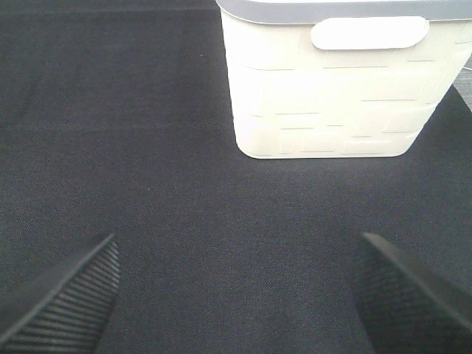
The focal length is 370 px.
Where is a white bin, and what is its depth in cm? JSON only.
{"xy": [332, 88], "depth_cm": 35.4}
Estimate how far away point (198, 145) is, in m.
0.48
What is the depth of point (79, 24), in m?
0.64
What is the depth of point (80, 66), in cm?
57.2
